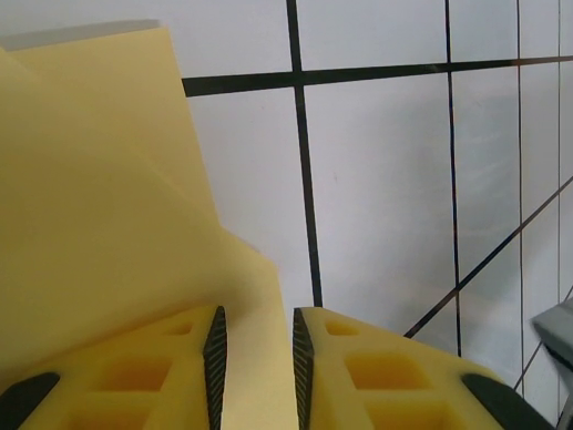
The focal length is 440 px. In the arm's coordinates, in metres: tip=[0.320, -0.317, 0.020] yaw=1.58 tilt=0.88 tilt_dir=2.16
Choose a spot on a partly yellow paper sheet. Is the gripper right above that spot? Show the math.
Partly yellow paper sheet: pixel (49, 242)
Where the gripper would land: (228, 314)
Offset right in the image ≈ -0.040 m
Offset up in the image ≈ 0.022 m
Image right, in the arm's axes = (cos(yaw), sin(yaw)) = (cos(1.58), sin(1.58)) = (-0.009, 1.000)
Image up, in the arm's axes = (-sin(yaw), cos(yaw)) = (-1.000, -0.009)
Move = offset right × image right + offset up × image up = -0.040 × (-0.009, 1.000) + 0.022 × (-1.000, -0.009) = (-0.022, -0.040) m
Goal = tip + move = (0.320, -0.317) + (-0.022, -0.040) = (0.298, -0.357) m
Distance to move = √((-0.022)² + (-0.040)²) = 0.046 m
Lined up (within 0.02 m)? 0.046 ≥ 0.02, so no
